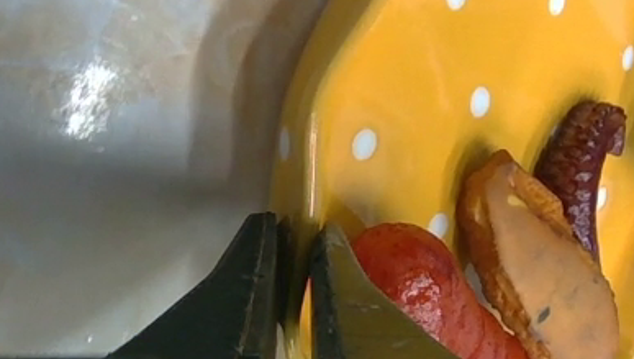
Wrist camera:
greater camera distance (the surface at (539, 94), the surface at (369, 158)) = the surface at (539, 94)
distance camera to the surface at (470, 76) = 18.3cm
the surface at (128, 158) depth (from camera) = 13.5cm
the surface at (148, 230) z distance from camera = 14.3cm
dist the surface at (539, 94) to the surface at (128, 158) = 12.4cm
